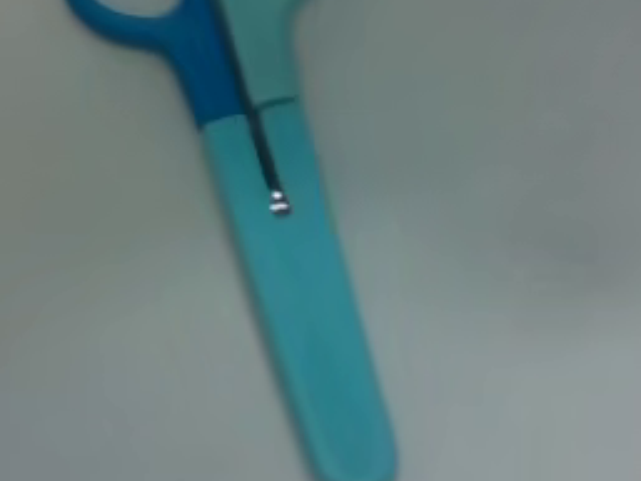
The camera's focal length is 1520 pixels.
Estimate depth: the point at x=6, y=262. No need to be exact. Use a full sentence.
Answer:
The point at x=6, y=262 sits 0.27m from the camera.
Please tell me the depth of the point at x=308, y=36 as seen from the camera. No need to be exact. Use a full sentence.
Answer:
The z-distance from the camera to the point at x=308, y=36 is 0.28m.
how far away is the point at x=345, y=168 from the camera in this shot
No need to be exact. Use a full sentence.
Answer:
The estimated depth of the point at x=345, y=168 from the camera is 0.27m.
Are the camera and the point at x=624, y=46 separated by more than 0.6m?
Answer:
nope
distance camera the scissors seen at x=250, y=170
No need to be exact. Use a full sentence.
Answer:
The scissors seen at x=250, y=170 is at a depth of 0.27m.
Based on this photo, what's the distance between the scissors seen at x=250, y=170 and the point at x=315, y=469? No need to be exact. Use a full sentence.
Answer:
The Euclidean distance from the scissors seen at x=250, y=170 to the point at x=315, y=469 measures 0.05m.
